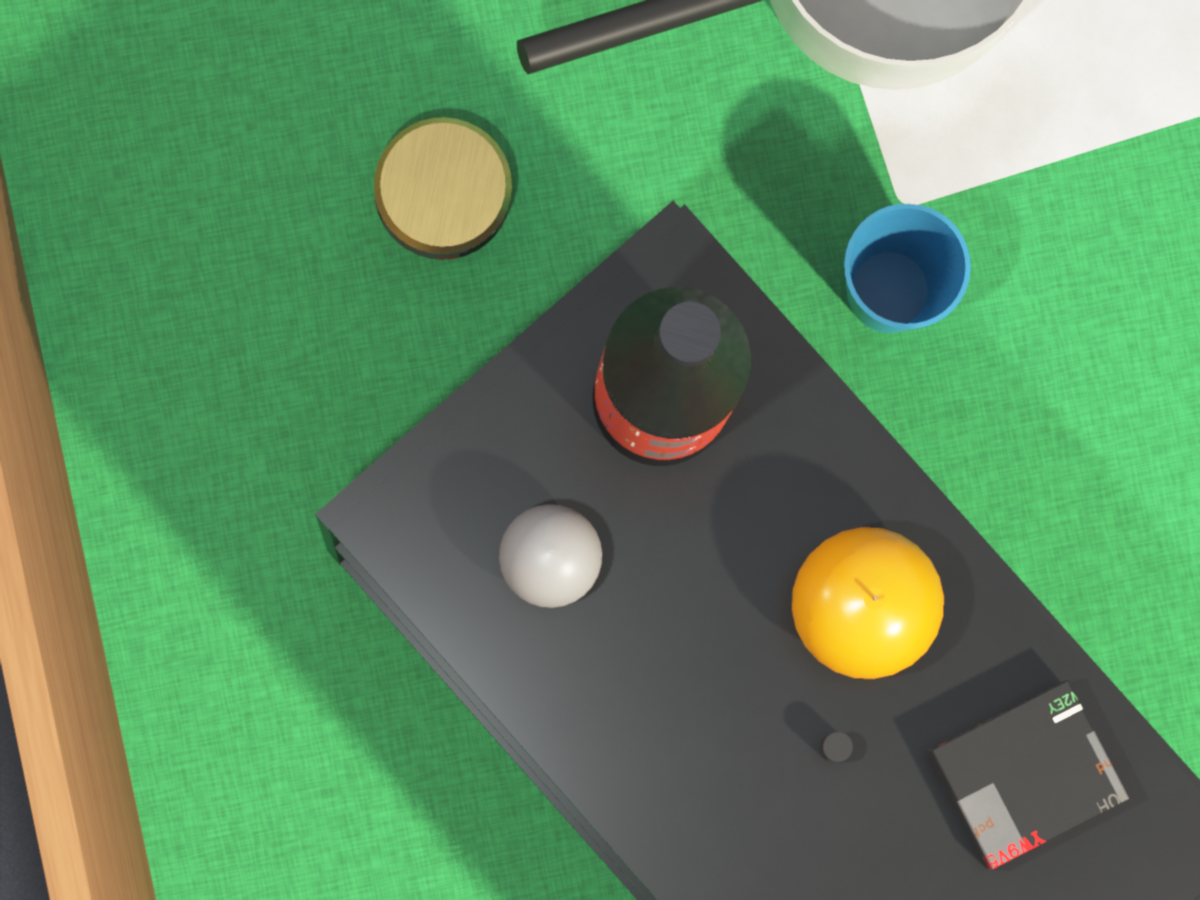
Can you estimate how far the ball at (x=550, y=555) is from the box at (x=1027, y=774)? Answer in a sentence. The segment joining the box at (x=1027, y=774) and the ball at (x=550, y=555) has a length of 1.0ft.
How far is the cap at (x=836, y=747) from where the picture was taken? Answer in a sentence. The range from the camera to the cap at (x=836, y=747) is 8.1ft.
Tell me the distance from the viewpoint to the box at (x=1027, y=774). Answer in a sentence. The camera is separated from the box at (x=1027, y=774) by 8.1ft.
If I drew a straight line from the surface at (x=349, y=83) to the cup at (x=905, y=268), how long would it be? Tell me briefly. Straight-line distance, the surface at (x=349, y=83) to the cup at (x=905, y=268): 1.2ft.
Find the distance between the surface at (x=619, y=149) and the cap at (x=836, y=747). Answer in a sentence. The Euclidean distance from the surface at (x=619, y=149) to the cap at (x=836, y=747) measures 1.6ft.
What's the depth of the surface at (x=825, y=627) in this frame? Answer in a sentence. The distance between the lens and the surface at (x=825, y=627) is 7.9ft.
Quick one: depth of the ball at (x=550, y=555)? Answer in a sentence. The ball at (x=550, y=555) lies at roughly 8.0ft from the camera.
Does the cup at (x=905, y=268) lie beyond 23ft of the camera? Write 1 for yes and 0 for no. 0
